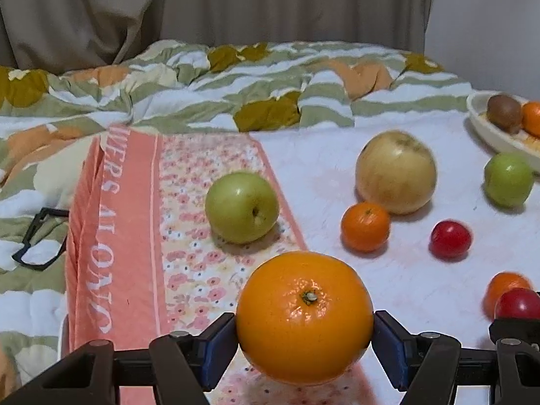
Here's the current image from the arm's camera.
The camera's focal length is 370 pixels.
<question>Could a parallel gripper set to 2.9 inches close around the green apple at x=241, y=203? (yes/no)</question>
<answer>Yes</answer>
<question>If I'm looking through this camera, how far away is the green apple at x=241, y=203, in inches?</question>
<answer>9.8 inches</answer>
